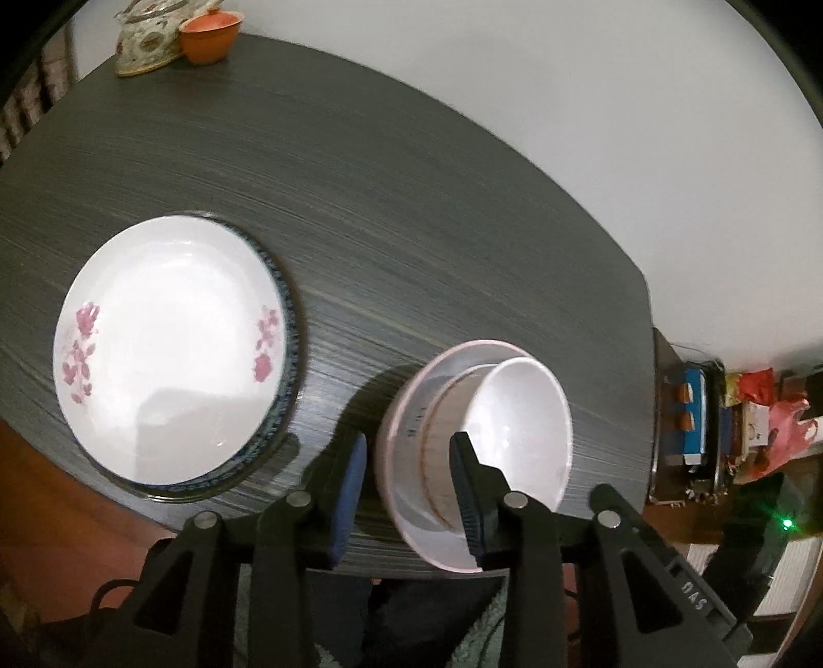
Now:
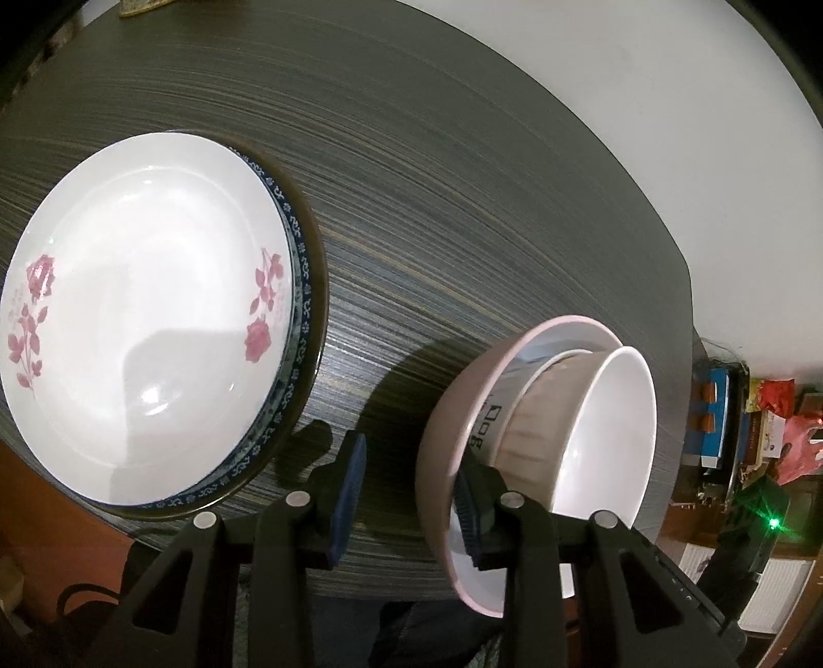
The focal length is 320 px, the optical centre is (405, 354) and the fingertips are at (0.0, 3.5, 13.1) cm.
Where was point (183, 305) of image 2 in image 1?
[203, 343]
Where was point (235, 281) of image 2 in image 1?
[243, 327]
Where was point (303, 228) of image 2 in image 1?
[290, 289]
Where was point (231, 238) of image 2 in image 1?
[240, 297]
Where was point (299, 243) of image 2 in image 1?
[288, 300]
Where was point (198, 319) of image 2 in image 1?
[216, 353]
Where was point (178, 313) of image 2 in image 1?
[200, 349]
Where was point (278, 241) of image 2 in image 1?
[273, 300]
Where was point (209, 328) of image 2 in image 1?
[225, 359]
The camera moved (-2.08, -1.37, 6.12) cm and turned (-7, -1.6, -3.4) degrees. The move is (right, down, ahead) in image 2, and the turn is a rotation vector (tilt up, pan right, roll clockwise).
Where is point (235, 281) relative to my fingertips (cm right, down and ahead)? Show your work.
In image 1: (243, 327)
Lens distortion: too large to triangulate
Depth: about 12.7 cm
Right of the camera: about -7.7 cm
Down from the camera: about -3.3 cm
From the fingertips = (right, down, depth) - fingertips = (-7.7, -3.3, 12.7) - (0.0, 3.5, 13.1) = (-7.7, -6.8, -0.4) cm
Between the fingers? no
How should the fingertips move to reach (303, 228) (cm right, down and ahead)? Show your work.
In image 1: (290, 289)
Lens distortion: too large to triangulate
Depth: about 13.4 cm
Right of the camera: about -4.7 cm
Down from the camera: about -5.8 cm
From the fingertips = (right, down, depth) - fingertips = (-4.7, -5.8, 13.4) - (0.0, 3.5, 13.1) = (-4.7, -9.3, 0.3) cm
Between the fingers? no
